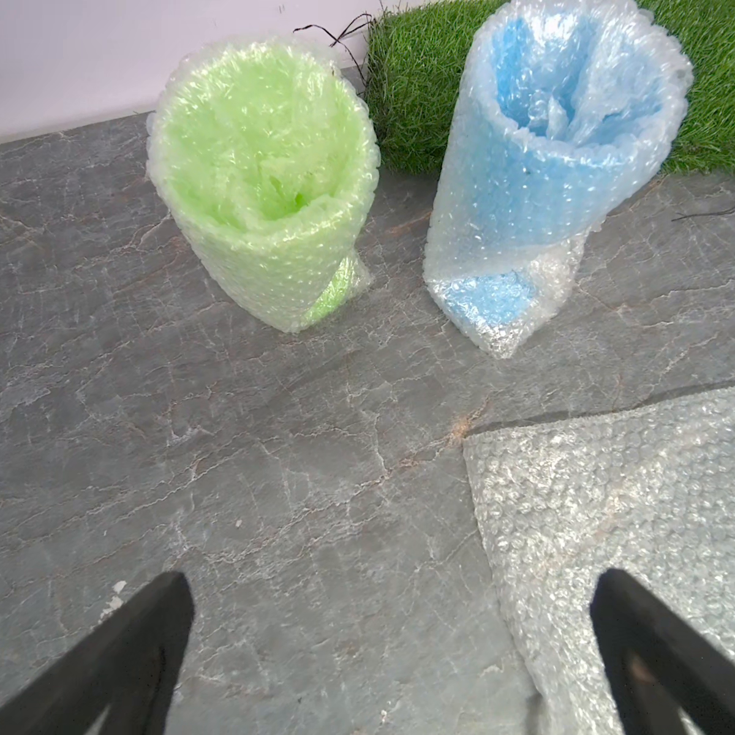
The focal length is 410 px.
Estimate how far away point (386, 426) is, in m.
0.31
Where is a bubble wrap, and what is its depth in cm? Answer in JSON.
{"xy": [264, 157], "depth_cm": 19.8}
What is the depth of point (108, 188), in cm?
38.6
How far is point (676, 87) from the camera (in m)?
0.17
